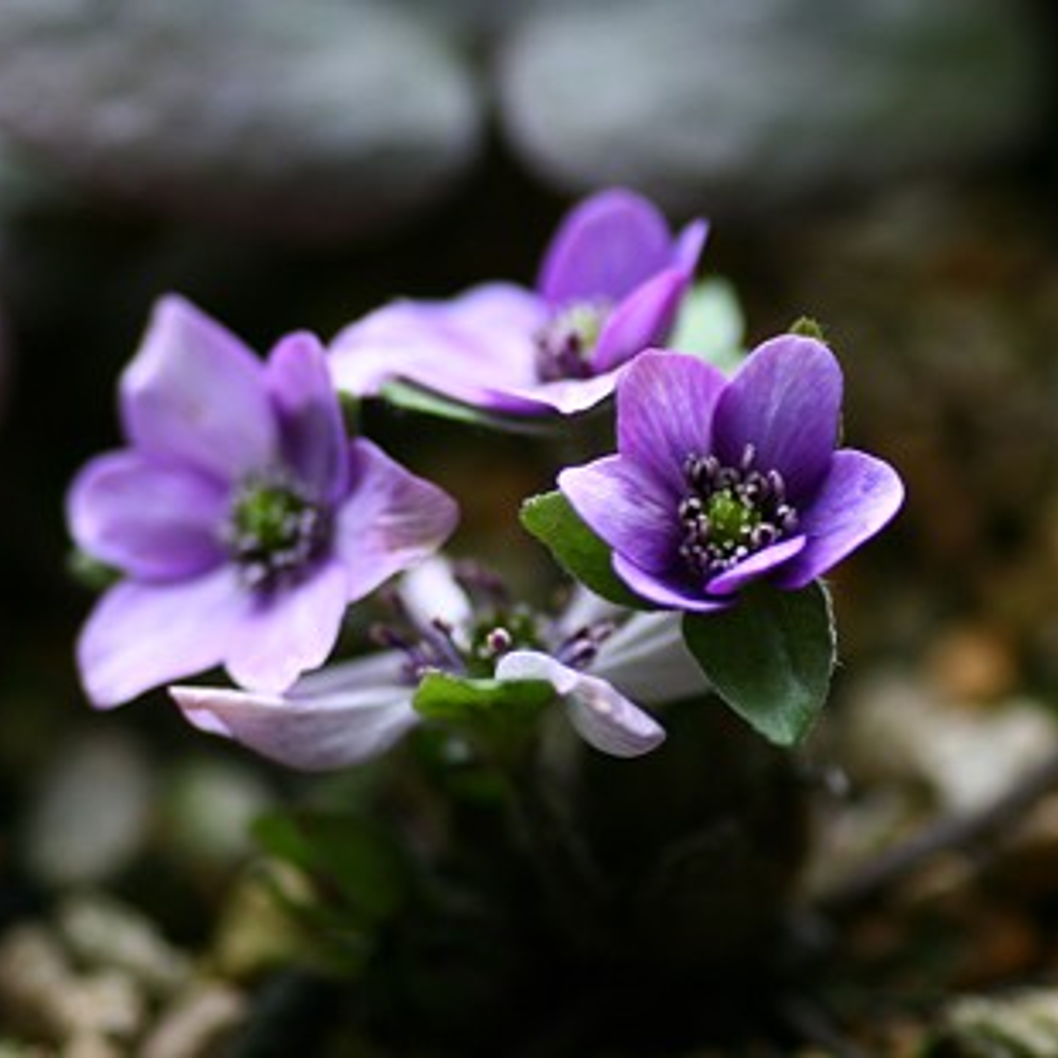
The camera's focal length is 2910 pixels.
The estimated depth of the purple flower at pixel column 465, row 643 from the camera is 19.7cm.
The distance between the lens and the gray rock at pixel column 90, row 810 is 25.2cm.
The distance from the gray rock at pixel column 90, row 810 to the green leaf at pixel column 769, row 656 is 9.1cm.
Taking depth into account, the purple flower at pixel column 465, row 643 and the spot at pixel column 1022, row 871 are 6.1cm apart.
